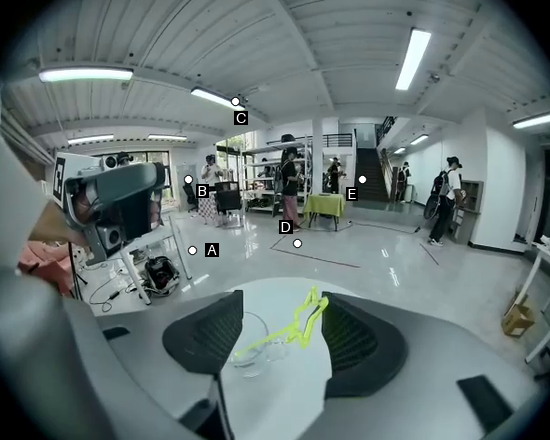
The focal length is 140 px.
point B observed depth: 5.4 m
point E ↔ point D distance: 5.4 m
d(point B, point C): 4.3 m
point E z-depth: 5.7 m
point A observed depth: 2.2 m
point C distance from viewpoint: 2.3 m
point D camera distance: 2.3 m
